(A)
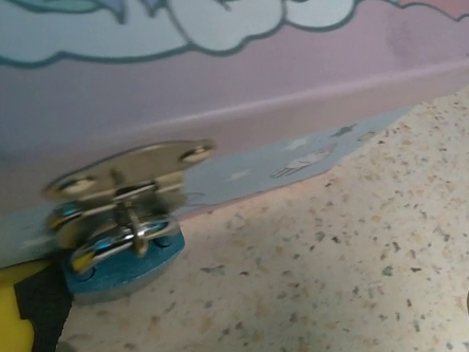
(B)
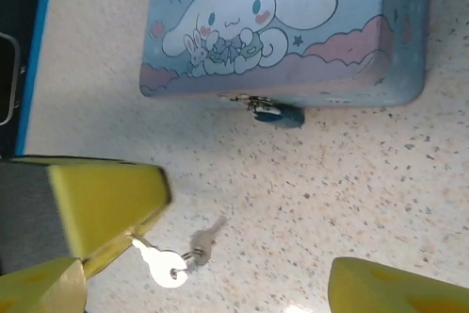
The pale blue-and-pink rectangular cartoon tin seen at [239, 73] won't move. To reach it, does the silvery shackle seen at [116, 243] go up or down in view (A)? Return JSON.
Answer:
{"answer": "up"}
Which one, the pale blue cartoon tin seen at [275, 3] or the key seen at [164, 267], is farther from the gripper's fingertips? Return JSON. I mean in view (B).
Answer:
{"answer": "pale blue cartoon tin"}
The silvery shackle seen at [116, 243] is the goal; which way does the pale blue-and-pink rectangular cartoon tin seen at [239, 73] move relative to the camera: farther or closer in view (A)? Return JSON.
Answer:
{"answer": "farther"}
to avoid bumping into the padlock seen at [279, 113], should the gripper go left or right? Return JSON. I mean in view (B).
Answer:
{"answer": "left"}
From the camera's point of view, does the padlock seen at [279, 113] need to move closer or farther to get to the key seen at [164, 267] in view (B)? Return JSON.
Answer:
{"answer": "closer"}
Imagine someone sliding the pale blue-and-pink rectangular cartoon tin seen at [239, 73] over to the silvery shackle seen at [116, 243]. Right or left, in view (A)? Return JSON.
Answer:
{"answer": "left"}
